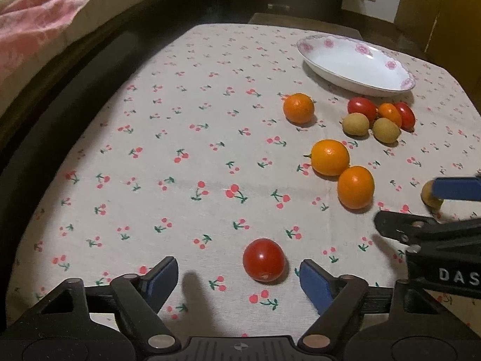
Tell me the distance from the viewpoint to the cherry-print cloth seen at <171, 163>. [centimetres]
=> approx. 23.9 cm
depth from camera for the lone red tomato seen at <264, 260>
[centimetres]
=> approx. 16.6 cm
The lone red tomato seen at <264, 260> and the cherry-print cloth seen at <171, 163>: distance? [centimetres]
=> approx. 13.1 cm
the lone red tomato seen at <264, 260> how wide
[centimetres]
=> approx. 2.9 cm
